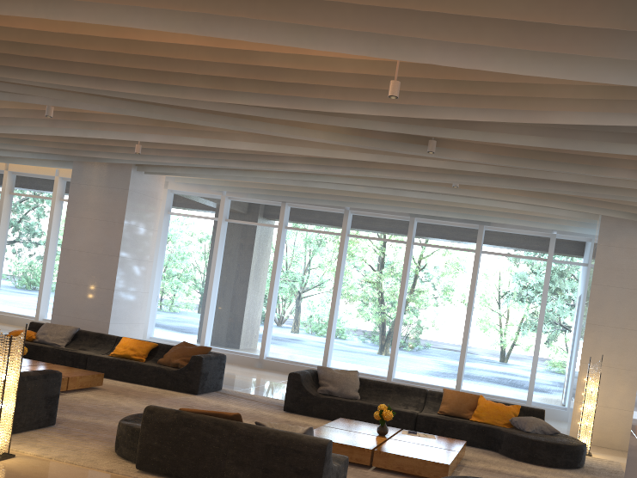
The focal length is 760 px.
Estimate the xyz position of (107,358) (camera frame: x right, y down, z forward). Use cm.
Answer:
(-318, 181, 1152)

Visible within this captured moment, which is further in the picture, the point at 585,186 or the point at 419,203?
the point at 419,203

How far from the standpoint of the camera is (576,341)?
14249 mm

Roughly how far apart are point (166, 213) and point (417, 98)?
35.5 ft

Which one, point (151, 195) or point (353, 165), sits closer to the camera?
point (353, 165)

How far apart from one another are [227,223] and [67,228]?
3389mm

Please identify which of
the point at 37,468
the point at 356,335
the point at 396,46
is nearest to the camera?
the point at 396,46

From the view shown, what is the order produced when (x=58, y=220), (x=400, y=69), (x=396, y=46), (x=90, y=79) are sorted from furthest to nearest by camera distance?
(x=58, y=220) → (x=90, y=79) → (x=400, y=69) → (x=396, y=46)

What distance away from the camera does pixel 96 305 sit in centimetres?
1434

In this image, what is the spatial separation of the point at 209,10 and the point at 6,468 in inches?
154

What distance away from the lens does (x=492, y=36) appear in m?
5.23

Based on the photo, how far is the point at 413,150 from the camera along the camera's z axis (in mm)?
8805

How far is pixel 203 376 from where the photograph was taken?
11.1m

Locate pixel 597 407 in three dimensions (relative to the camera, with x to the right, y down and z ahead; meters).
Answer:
(4.35, 2.62, 11.55)

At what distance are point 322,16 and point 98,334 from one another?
8.49 metres

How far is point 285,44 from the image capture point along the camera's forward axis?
5683mm

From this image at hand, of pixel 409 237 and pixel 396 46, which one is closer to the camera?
pixel 396 46

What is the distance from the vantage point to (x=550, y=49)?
203 inches

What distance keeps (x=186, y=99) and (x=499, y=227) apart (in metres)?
8.19

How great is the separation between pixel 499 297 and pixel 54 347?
8174mm

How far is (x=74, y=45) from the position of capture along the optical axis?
7620mm

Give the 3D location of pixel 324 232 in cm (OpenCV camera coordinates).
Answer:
(13, -13, 1590)

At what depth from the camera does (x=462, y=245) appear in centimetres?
1511
